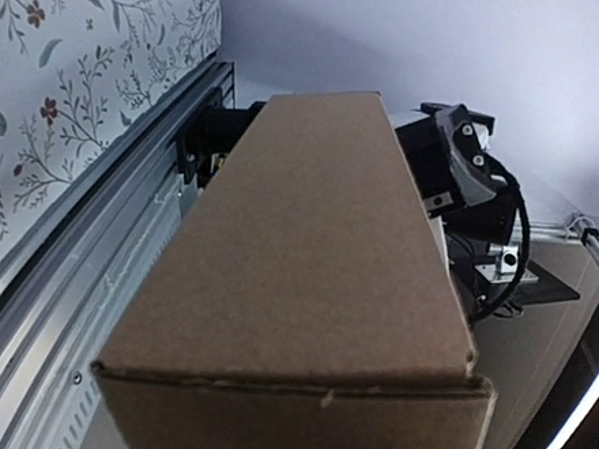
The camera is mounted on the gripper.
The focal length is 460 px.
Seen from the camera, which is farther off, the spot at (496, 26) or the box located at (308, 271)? spot at (496, 26)
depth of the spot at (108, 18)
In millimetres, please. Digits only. 324
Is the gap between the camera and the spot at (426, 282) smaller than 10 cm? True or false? True
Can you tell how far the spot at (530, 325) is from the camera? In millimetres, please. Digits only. 3020
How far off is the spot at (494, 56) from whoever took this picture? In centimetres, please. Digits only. 71.4
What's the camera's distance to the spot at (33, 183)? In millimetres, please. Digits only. 254
